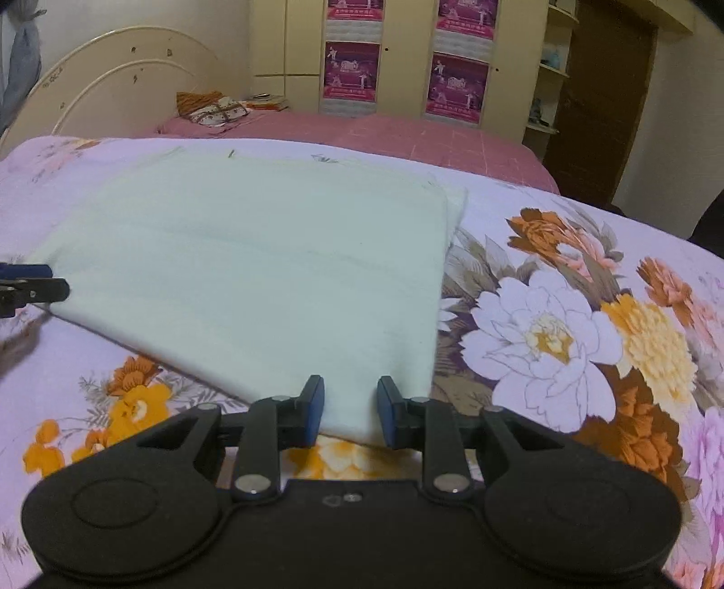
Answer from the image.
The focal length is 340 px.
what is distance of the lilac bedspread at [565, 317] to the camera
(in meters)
About 0.203 m from the camera.

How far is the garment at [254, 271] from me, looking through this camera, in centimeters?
It's roughly 19.0 cm from the lens.

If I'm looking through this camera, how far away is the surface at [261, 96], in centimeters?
The depth is 205.4 cm.

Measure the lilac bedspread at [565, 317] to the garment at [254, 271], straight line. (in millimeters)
My estimate is 209 mm.

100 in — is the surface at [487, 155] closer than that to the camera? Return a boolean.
True

